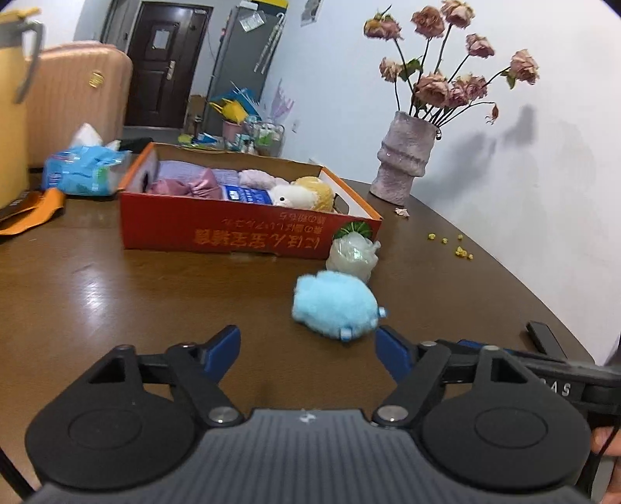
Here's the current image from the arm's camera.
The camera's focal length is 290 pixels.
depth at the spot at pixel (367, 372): 24.3 cm
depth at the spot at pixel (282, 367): 22.4 cm
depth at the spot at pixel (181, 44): 314.3 cm
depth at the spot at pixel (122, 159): 36.1 cm
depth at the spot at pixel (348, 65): 129.3 cm
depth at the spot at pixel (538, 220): 53.7 cm
